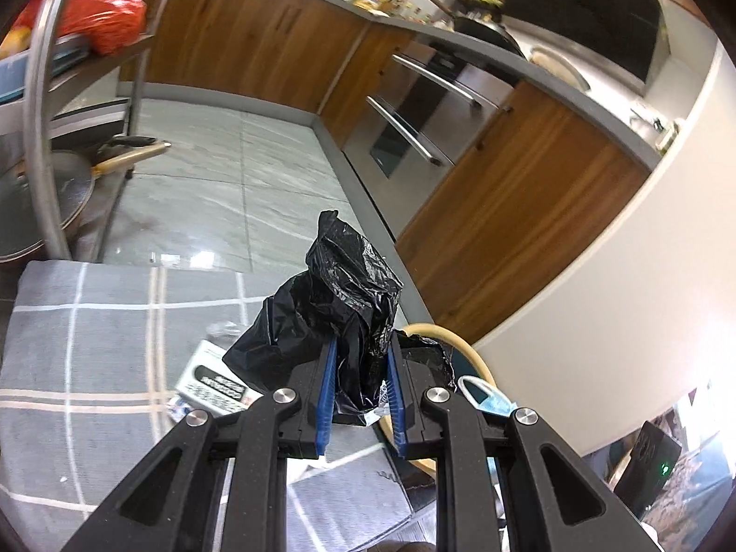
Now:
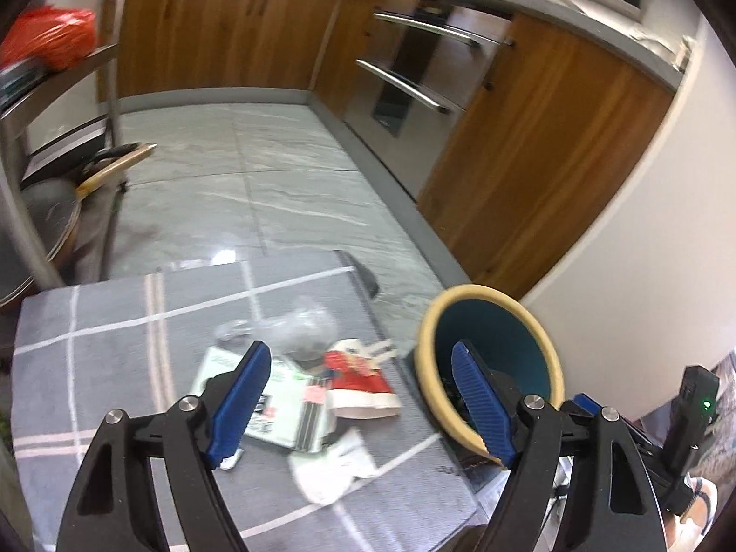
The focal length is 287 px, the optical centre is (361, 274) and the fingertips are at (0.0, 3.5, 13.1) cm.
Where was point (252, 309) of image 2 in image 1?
[241, 315]
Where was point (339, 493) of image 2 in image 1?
[293, 478]
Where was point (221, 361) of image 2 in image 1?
[212, 353]
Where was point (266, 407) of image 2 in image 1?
[244, 396]
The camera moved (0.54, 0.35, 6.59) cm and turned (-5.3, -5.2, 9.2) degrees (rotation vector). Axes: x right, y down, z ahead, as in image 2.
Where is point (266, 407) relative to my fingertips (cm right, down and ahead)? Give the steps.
Same point in image 1: (244, 396)
Lens distortion: too large to triangulate
Depth by eye ≈ 22.5 cm
Right of the camera ≈ -8.4 cm
Down from the camera ≈ 11.8 cm
Offset = (right, down, depth) - fingertips = (-8.4, 11.8, 22.5) - (0.0, 3.5, 13.1) = (-8.4, 8.3, 9.4) cm
Is that point where the fingertips would close? no
